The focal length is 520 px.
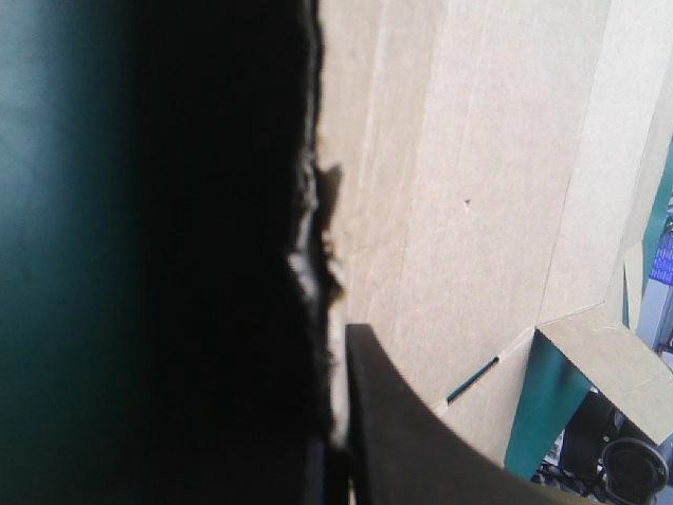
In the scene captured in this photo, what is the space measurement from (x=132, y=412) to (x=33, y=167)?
0.046 metres

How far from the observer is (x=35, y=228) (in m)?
0.071

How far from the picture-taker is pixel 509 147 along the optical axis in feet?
0.644

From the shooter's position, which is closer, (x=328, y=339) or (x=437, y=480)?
(x=437, y=480)

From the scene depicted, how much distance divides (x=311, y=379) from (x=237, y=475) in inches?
1.12

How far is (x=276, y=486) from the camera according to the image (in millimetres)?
63

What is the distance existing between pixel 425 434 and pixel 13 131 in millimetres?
68

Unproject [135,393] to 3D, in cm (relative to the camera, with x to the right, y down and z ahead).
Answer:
(-3.5, 2.4, 9.3)

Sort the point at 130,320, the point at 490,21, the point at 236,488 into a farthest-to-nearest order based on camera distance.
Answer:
the point at 490,21 > the point at 130,320 > the point at 236,488

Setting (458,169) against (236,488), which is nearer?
(236,488)

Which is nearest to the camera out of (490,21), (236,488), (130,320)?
(236,488)

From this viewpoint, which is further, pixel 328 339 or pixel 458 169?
pixel 458 169

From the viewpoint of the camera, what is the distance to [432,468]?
67 millimetres

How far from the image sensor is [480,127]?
0.173m

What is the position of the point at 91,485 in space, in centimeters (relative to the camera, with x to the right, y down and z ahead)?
(-4.2, 4.0, 9.2)

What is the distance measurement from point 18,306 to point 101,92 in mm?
31

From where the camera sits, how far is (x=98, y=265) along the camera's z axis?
8.0 cm

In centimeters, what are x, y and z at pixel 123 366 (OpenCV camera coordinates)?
(-3.6, 1.9, 8.9)

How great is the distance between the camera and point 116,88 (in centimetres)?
7.3

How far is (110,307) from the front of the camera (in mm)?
84

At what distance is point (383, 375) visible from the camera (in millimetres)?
93
